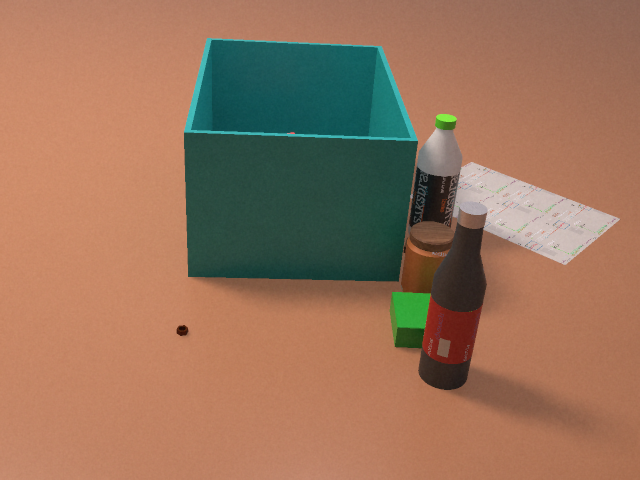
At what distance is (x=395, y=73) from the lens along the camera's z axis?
1.900m

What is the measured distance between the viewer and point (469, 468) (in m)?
0.824

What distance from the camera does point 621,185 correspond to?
1439 mm

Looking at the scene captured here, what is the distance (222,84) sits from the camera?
136.0cm

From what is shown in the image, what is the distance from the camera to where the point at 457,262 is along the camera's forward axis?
852 mm

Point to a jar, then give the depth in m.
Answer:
(424, 255), 1.035 m

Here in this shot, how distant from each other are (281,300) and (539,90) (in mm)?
1078

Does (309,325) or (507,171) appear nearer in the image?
(309,325)

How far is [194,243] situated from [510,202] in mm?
582

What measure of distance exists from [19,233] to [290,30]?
1199 millimetres

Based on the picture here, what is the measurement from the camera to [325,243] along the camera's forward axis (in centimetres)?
108.0

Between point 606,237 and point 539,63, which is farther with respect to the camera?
point 539,63

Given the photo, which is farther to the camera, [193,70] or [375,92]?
[193,70]

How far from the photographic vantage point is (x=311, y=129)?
1.413 metres

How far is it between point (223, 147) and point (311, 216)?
0.504 ft

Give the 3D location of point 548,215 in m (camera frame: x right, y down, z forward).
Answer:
(0.388, -0.042, 1.320)

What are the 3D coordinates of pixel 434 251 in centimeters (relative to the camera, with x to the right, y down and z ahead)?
(15.2, 1.5, 103.2)

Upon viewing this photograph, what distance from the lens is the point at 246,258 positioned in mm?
1086
